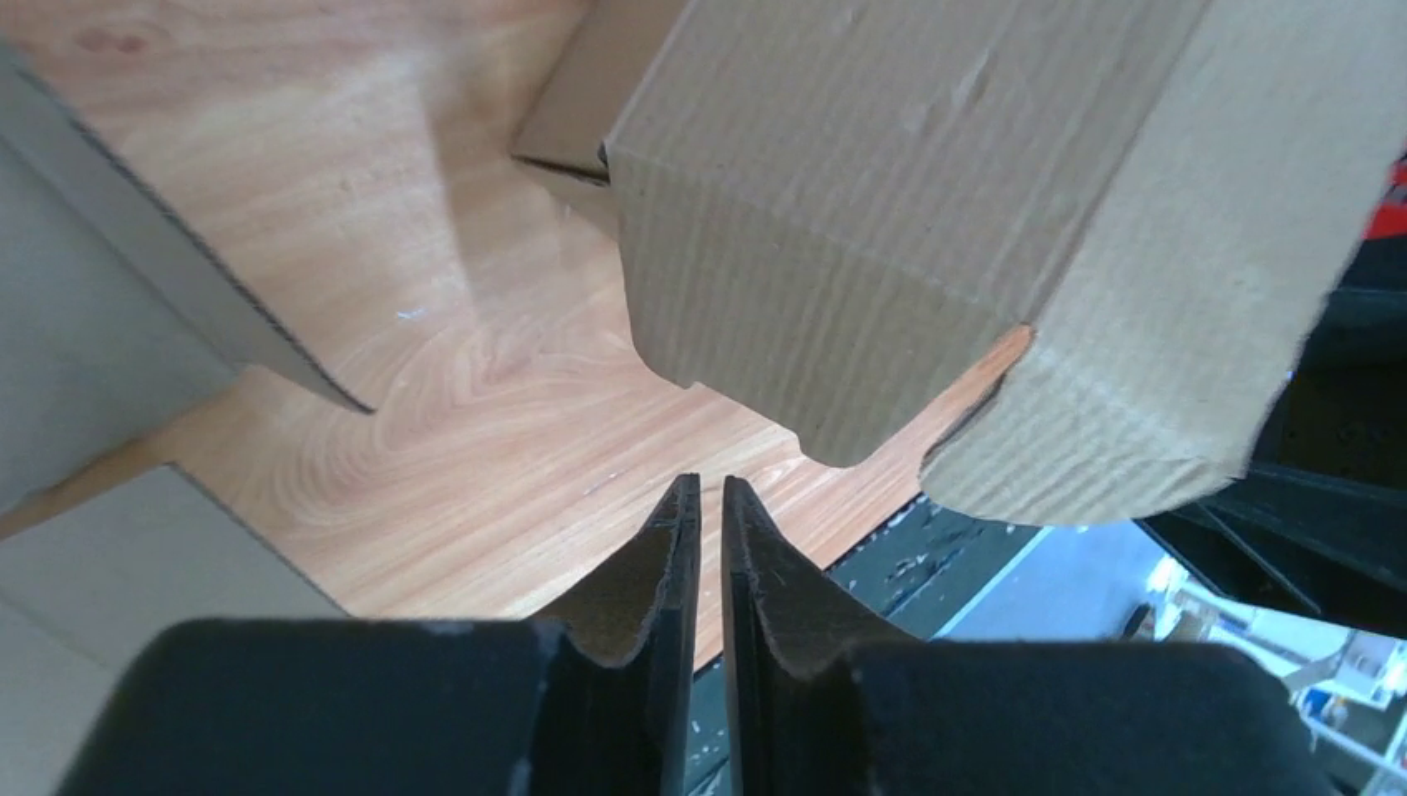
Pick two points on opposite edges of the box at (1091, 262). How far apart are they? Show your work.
Real span ≈ 13.8 cm
Edges: (623, 262), (1344, 262)
Span in pixels = 1344 - 623 = 721 px
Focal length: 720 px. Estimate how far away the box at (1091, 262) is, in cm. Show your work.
Distance from the camera = focal length × real span / span in pixels = 720 × 13.8 / 721 = 13.8 cm
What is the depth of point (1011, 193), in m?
0.124
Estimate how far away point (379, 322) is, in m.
0.181
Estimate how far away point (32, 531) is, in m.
0.139
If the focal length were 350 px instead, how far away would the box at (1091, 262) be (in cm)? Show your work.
Distance from the camera = focal length × real span / span in pixels = 350 × 13.8 / 721 = 6.7 cm
